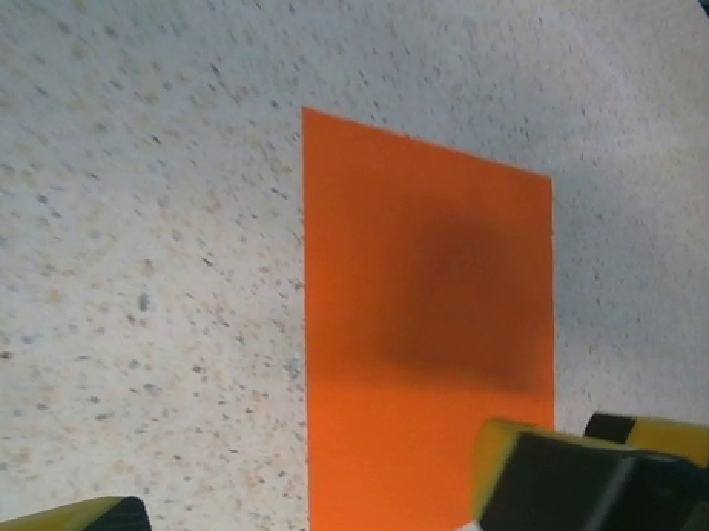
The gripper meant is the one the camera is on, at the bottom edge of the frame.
1. How much further along its pointing direction must the tool tip go to reach the level of the orange paper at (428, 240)?
211 mm.
2. Which way is the orange paper from the fingertips, left or right, and how far?
It's 4 mm to the right.
